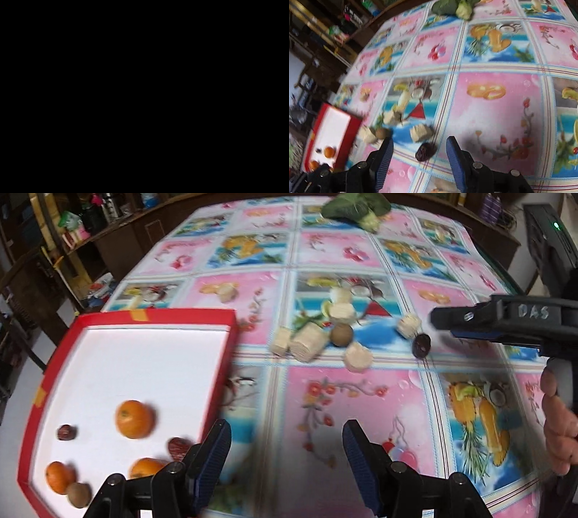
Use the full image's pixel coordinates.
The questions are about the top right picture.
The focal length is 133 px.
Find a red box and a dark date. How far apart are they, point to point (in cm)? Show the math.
Red box: pixel (333, 130), depth ≈ 33.2 cm
Dark date: pixel (425, 151), depth ≈ 15.1 cm
Difference in the image plane ≈ 26.2 cm
Depth difference = 33.2 - 15.1 = 18.1 cm
Straight-line distance = √(difference in the image plane² + depth difference²) = √(26.2² + 18.1²) = 31.8 cm
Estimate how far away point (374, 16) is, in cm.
120.0
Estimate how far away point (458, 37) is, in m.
0.24
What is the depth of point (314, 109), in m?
3.07
